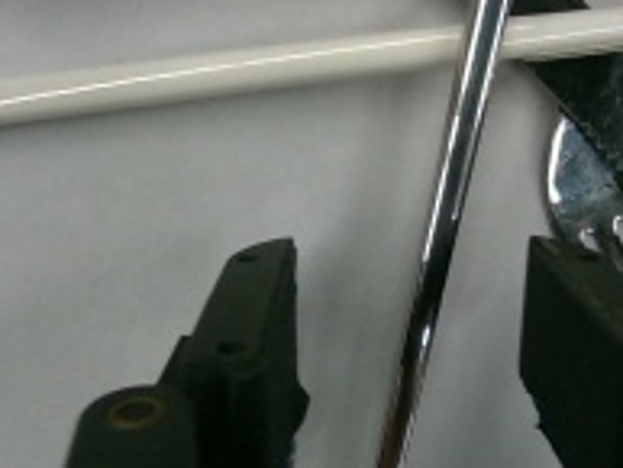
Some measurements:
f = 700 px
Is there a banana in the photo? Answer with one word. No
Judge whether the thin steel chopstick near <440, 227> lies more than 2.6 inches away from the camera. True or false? true
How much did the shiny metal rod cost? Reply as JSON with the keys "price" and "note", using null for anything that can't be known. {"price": null, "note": "The photo doesn't show what the rod cost, so I can't tell."}
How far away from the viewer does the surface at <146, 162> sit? 4.8 inches
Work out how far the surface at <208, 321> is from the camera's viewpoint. 3.1 inches
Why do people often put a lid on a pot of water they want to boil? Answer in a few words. To keep heat in
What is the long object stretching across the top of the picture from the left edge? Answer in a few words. A cream-white rod
